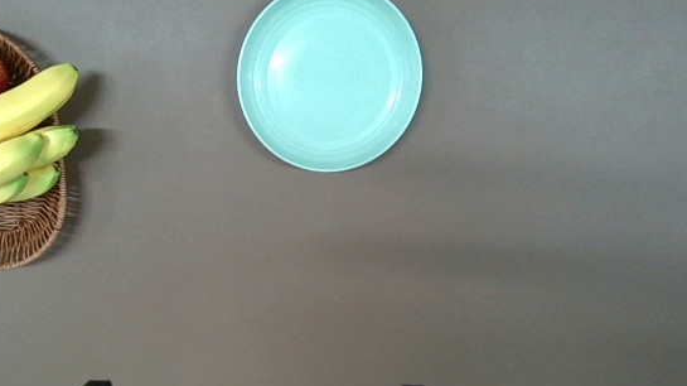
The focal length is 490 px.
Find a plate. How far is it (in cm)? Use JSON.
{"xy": [329, 73], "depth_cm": 54.2}
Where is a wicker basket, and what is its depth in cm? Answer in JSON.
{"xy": [1, 237], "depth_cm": 59.3}
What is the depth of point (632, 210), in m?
0.581
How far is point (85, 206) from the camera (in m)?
0.594
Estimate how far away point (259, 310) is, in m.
0.627
